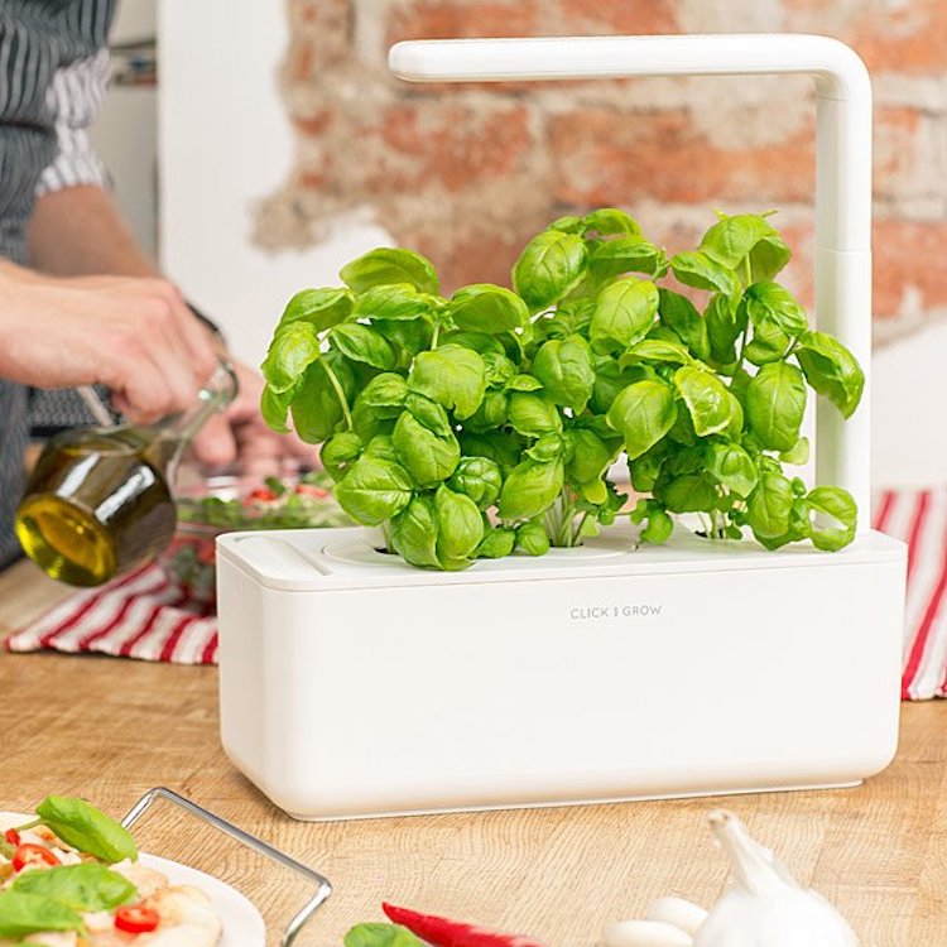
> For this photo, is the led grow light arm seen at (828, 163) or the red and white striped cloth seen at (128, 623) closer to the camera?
the led grow light arm
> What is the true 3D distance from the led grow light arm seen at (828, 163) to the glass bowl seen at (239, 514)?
45.1cm
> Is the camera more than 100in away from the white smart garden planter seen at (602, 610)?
no
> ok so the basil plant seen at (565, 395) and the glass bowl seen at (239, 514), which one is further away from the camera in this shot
the glass bowl
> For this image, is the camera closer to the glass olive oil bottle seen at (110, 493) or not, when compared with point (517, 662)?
no
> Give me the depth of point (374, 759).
122.3cm
